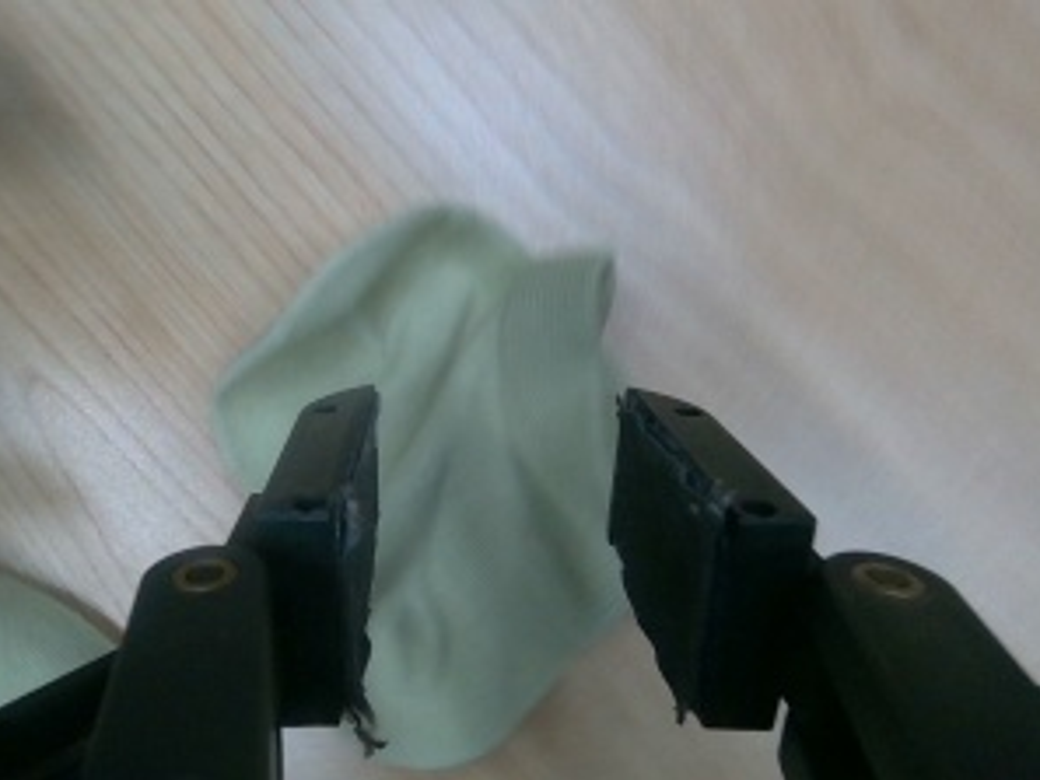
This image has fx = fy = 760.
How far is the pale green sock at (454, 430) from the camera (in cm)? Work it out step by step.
Physical size: about 9.3 cm
Endpoints: (358, 243), (569, 654)
Apparent size = sqrt((569 - 358)^2 + (654 - 243)^2) = 462 px
Distance from the camera = focal length * physical size / apparent size = 760 * 9.3 / 462 = 15.3 cm
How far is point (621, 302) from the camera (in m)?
0.16
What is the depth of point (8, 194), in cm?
15.9
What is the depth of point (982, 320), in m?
0.16
